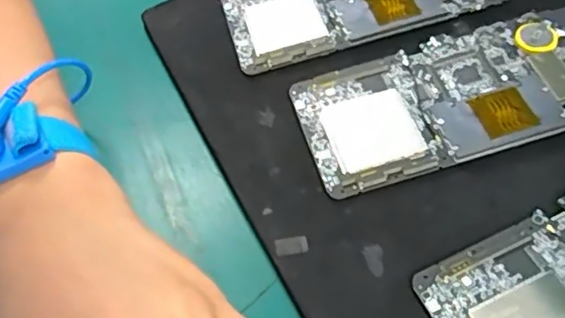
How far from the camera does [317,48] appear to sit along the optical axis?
32.0 cm

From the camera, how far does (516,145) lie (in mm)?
275

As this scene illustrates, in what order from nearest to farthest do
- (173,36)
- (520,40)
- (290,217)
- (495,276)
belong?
(495,276) < (290,217) < (520,40) < (173,36)

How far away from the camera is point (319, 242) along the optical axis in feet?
0.867

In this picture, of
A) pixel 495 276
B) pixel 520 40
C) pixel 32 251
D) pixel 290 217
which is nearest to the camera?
pixel 32 251

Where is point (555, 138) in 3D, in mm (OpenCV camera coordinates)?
(127, -10, 274)

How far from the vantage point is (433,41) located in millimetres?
313

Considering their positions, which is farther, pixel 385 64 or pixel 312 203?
pixel 385 64

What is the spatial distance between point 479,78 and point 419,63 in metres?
0.031

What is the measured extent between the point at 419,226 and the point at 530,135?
69 millimetres

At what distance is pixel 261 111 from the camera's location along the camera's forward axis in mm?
309

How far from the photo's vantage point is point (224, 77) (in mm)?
324

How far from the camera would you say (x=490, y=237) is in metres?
0.253

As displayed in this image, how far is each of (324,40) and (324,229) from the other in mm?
114

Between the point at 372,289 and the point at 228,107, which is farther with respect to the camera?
the point at 228,107

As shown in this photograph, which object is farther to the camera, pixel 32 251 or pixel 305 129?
pixel 305 129

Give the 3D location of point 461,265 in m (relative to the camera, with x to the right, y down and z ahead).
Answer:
(0.074, 0.044, 0.246)

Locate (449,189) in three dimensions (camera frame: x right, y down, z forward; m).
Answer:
(0.077, 0.014, 0.272)

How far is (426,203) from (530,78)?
0.281 feet

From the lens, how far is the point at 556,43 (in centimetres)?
30.0

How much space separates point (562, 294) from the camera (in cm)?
23.5

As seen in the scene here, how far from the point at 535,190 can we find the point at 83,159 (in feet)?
0.647

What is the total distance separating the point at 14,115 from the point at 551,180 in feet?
0.758
